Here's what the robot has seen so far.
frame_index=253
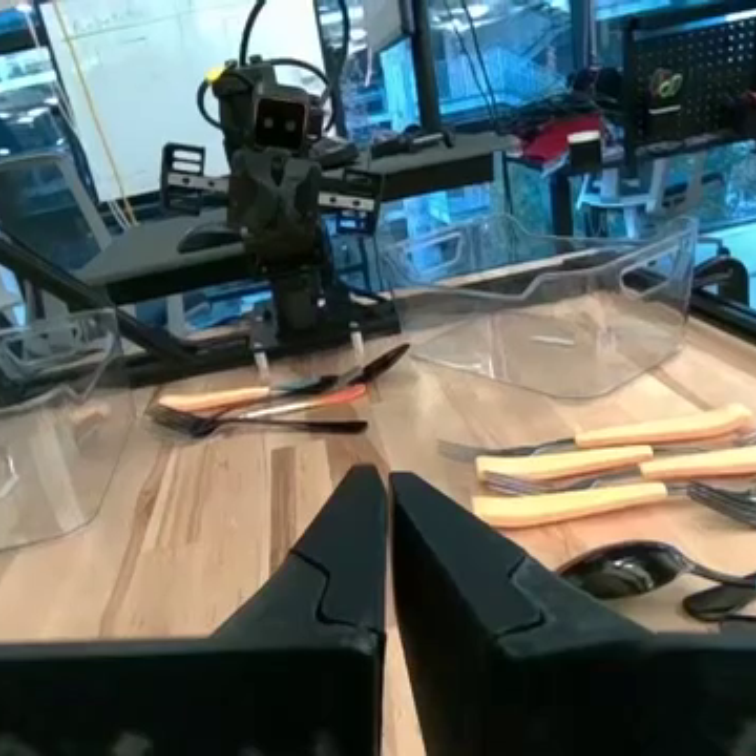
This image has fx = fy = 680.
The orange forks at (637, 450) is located 0.370 m from the end effector's fingertips.
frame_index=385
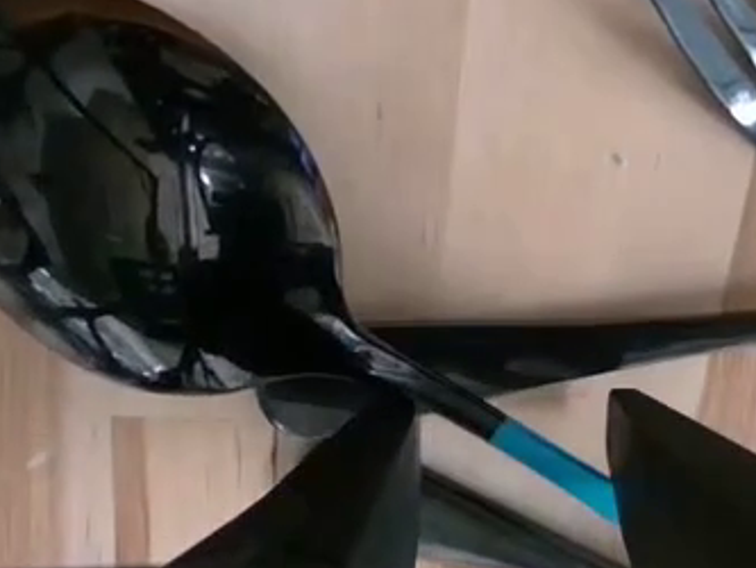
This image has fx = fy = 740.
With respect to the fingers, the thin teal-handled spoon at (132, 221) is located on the left.
